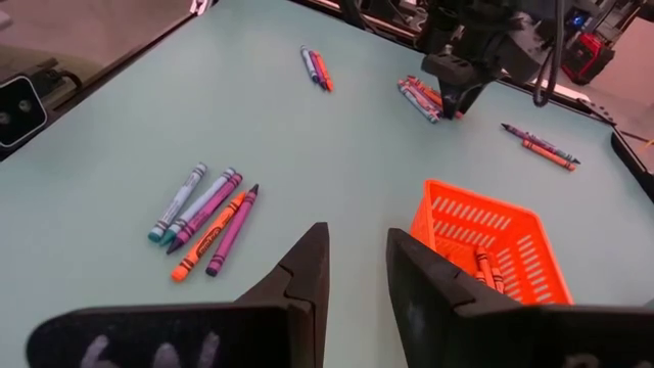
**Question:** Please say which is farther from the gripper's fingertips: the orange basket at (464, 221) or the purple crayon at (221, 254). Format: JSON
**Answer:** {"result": "orange basket"}

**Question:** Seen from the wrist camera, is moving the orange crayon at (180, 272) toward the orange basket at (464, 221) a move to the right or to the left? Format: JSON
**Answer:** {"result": "right"}

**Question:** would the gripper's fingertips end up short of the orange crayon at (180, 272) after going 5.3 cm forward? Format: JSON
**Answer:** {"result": true}

